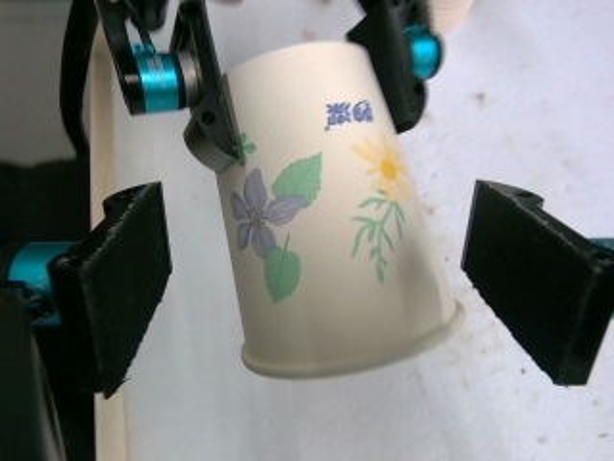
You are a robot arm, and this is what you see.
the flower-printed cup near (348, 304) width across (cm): 5.3
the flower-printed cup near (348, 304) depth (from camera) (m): 0.098
